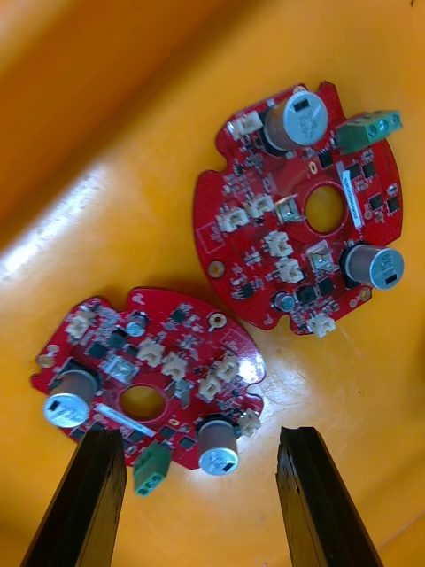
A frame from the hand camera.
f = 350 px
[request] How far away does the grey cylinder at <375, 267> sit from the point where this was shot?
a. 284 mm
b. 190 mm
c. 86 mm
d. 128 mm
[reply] d. 128 mm
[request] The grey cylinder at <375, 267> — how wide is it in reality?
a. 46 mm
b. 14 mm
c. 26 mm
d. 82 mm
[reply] b. 14 mm
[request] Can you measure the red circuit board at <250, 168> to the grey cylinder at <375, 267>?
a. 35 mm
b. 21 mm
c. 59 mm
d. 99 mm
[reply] c. 59 mm
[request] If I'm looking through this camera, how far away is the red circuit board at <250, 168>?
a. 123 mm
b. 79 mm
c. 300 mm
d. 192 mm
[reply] a. 123 mm
